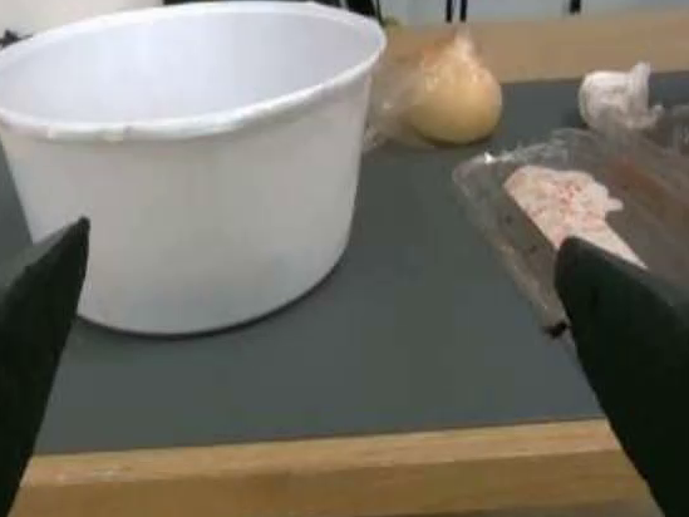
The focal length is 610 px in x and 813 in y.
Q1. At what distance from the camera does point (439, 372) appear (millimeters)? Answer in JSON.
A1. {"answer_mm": 281}

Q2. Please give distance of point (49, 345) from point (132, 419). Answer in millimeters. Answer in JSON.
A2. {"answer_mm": 167}

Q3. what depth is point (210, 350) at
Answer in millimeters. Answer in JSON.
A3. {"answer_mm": 291}

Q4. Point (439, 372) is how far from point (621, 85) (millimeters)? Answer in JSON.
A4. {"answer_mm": 288}

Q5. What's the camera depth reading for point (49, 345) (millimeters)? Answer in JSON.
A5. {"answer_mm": 102}

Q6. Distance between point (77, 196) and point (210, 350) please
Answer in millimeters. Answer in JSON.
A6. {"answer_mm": 83}

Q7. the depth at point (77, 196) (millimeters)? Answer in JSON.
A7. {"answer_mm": 259}

